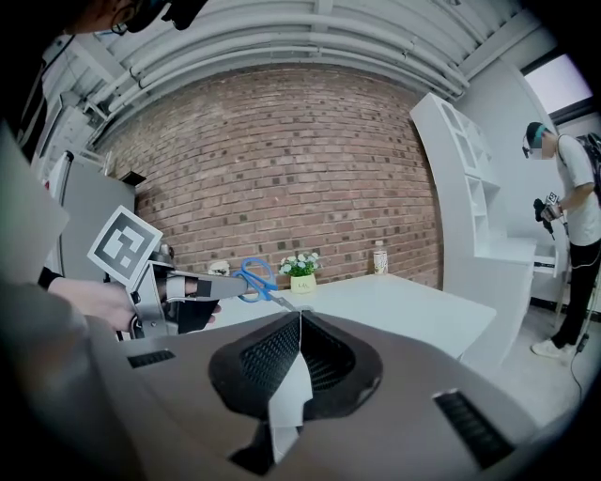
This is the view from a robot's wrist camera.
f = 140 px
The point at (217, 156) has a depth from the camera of 27.0 in.
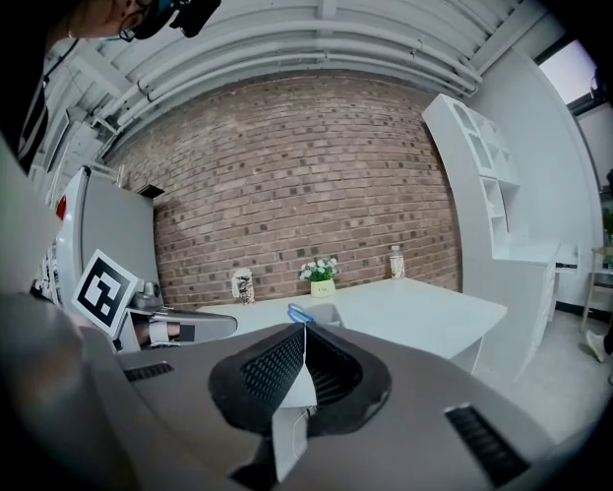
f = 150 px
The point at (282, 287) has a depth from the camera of 31.3 in.
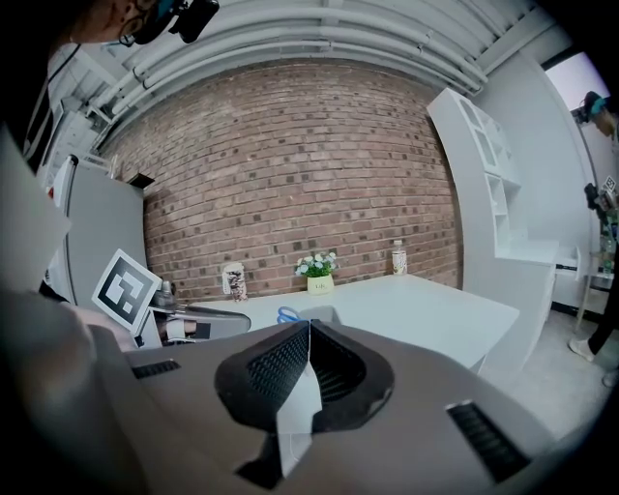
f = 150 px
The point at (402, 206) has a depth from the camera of 29.4 in.
